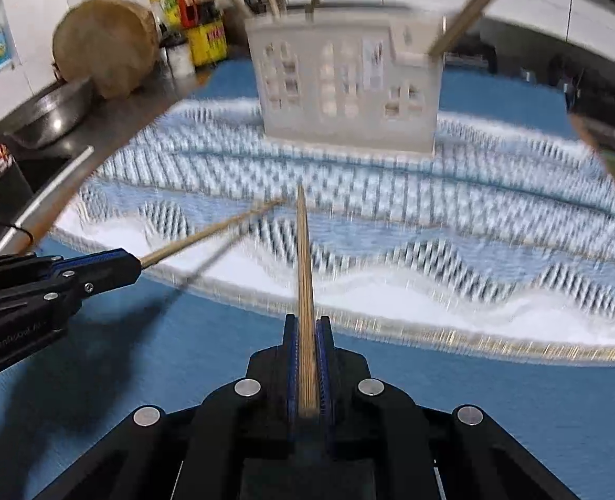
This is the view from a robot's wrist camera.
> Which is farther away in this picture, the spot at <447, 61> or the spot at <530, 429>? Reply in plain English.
Seen from the camera, of the spot at <447, 61> and the spot at <530, 429> the further one is the spot at <447, 61>.
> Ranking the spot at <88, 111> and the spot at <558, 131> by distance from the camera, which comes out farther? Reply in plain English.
Comparing the spot at <88, 111> with the spot at <558, 131>, the object at greater depth is the spot at <88, 111>.
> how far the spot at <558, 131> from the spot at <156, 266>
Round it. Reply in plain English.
The spot at <558, 131> and the spot at <156, 266> sit about 55 cm from each other.
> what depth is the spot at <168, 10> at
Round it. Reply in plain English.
The depth of the spot at <168, 10> is 68 cm.
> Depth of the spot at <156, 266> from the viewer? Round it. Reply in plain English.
The picture puts the spot at <156, 266> at a depth of 25 cm.
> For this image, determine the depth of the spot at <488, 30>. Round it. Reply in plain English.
The z-distance from the camera to the spot at <488, 30> is 74 cm.
